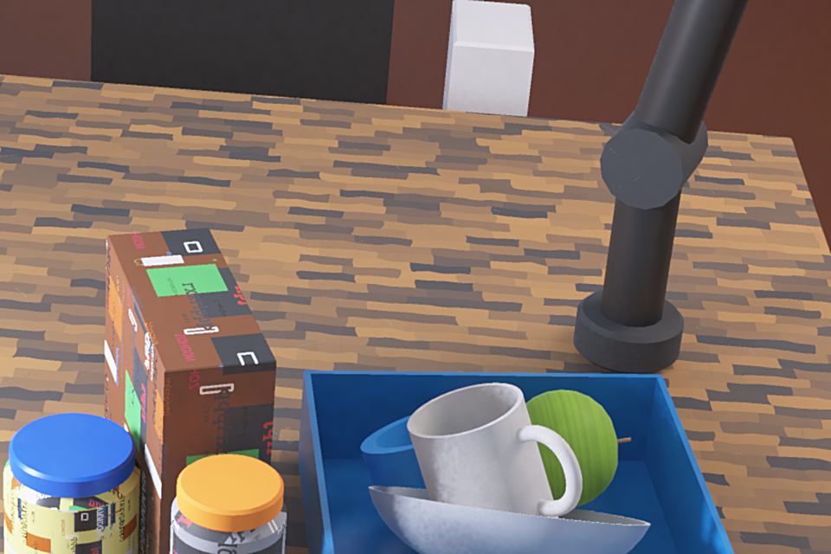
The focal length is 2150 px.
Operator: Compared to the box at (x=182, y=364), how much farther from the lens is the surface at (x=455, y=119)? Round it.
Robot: roughly 0.8 metres
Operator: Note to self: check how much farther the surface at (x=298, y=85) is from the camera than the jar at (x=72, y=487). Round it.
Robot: roughly 2.1 metres
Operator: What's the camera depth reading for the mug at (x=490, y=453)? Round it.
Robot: roughly 1.4 metres
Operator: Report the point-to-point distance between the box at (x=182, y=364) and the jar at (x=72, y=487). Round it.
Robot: roughly 0.1 metres
